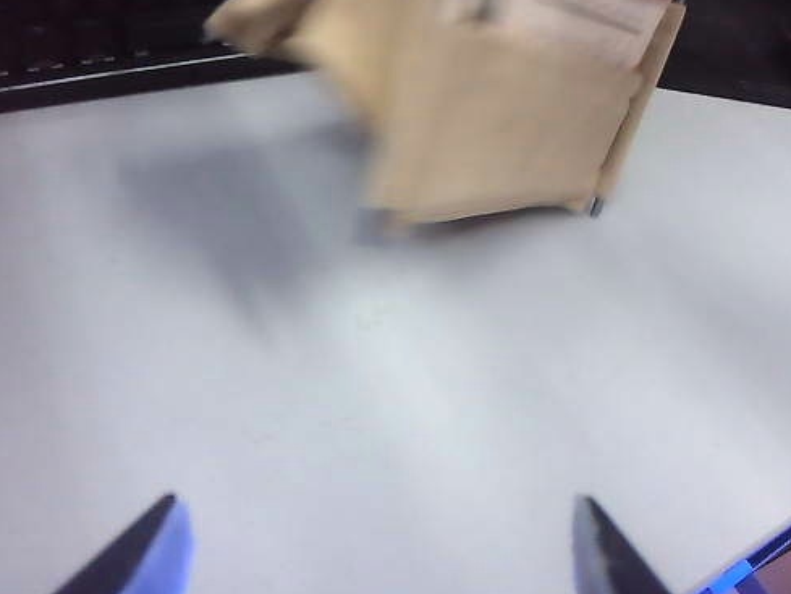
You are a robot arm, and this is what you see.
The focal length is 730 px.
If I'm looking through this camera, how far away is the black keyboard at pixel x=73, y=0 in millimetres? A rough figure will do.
The estimated depth of the black keyboard from the camera is 369 millimeters.
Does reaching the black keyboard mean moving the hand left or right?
Measured against the claw, the black keyboard lies left.
